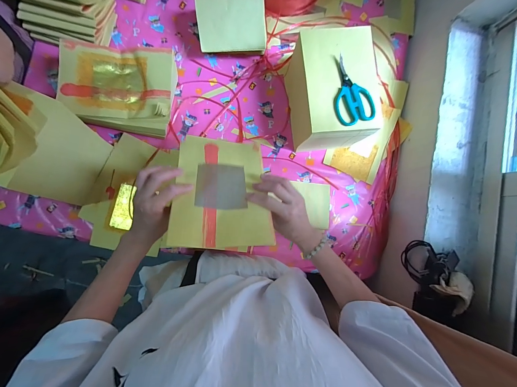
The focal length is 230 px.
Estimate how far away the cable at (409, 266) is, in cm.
55.0
